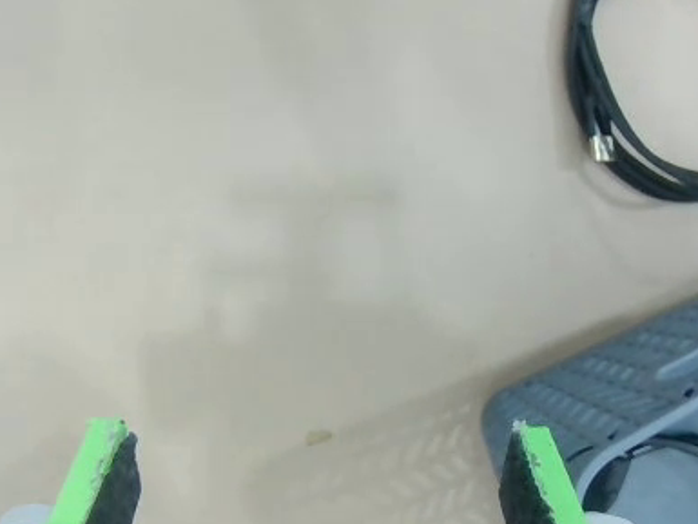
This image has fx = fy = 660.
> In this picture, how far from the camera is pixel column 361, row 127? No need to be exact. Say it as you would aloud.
Thirty-one centimetres
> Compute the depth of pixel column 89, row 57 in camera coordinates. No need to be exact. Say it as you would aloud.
Twenty-nine centimetres
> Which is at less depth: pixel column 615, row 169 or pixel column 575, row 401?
Pixel column 575, row 401
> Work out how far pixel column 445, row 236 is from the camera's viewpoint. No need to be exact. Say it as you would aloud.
Thirty-two centimetres
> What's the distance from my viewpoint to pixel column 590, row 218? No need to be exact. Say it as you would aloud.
Thirty-three centimetres
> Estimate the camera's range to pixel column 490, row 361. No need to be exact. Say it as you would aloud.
Thirty-two centimetres
